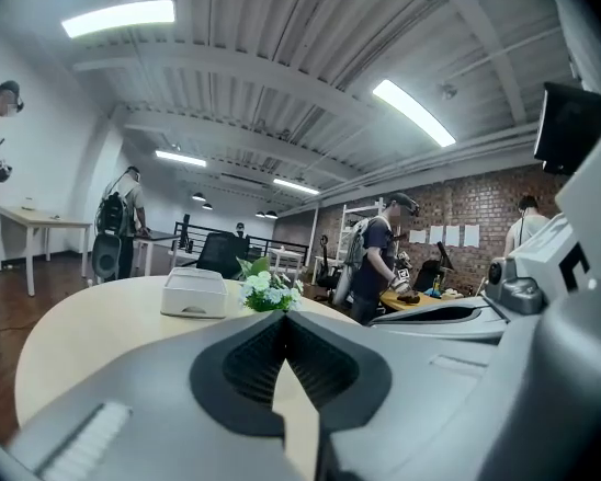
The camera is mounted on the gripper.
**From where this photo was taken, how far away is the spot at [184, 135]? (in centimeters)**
224

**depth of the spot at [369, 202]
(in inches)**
142

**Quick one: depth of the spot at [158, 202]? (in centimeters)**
389

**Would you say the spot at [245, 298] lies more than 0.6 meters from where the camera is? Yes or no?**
no

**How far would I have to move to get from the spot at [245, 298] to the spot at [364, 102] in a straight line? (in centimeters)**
256

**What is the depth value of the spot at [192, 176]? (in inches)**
167

